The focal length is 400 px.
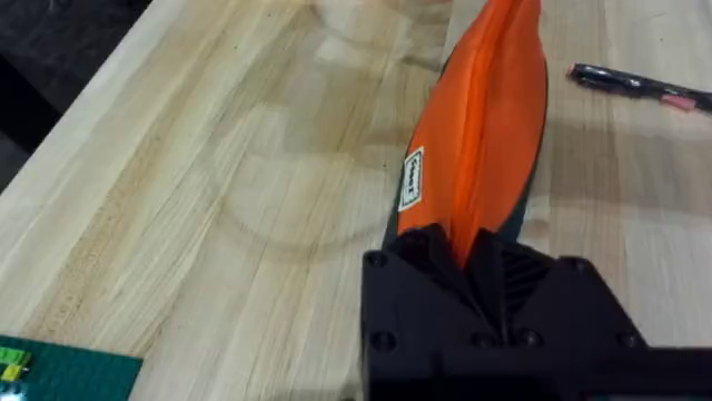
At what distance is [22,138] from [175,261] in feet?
3.911

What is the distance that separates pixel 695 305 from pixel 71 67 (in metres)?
2.113

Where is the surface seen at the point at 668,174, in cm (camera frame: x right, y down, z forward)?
(21.8, -2.1, 28.0)

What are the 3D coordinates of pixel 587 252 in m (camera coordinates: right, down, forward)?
(0.149, 0.030, 0.257)

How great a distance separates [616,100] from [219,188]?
0.314m

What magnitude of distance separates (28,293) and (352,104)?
0.883 feet

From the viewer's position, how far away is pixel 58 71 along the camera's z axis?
1.692 meters

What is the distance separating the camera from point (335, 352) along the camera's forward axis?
238 mm

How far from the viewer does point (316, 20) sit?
39.8 centimetres

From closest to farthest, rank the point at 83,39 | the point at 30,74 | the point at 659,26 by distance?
the point at 659,26 → the point at 30,74 → the point at 83,39

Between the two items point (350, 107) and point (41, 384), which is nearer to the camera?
point (41, 384)

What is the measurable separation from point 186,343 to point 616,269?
268mm

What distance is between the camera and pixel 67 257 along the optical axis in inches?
11.21

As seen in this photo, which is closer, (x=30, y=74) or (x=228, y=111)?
(x=228, y=111)

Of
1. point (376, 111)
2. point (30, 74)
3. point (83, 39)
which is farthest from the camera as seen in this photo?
point (83, 39)

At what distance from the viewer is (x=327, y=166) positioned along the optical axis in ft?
1.007

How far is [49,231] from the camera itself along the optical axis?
0.297m

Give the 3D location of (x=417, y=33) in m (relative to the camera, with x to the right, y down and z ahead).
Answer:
(0.060, -0.158, 0.375)

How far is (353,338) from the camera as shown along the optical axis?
242 mm

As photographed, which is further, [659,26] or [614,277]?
[659,26]

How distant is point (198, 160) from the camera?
320 millimetres

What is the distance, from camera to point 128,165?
32.3 centimetres

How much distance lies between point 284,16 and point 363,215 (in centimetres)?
24.3
